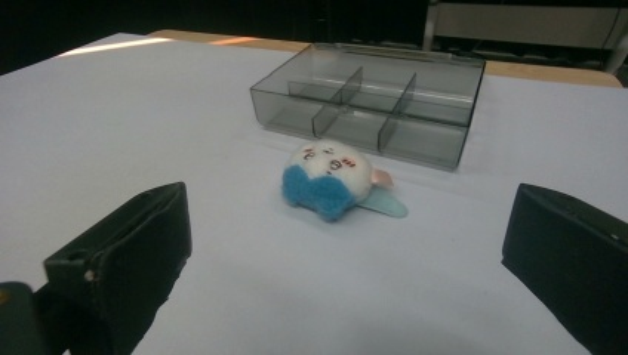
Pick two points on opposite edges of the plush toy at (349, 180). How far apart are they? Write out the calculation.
Physical size: about 7.5 cm
Edge pixels: (283, 180), (391, 180)
Size in pixels = 391 - 283 = 108 px
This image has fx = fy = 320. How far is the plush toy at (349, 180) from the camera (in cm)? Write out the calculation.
Distance from the camera = focal length * physical size / size in pixels = 320 * 7.5 / 108 = 22.2 cm
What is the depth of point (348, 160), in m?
0.220
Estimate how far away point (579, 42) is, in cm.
137.9
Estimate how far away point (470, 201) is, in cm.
22.6
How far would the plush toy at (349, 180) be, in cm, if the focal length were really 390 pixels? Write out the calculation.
Distance from the camera = focal length * physical size / size in pixels = 390 * 7.5 / 108 = 27.1 cm
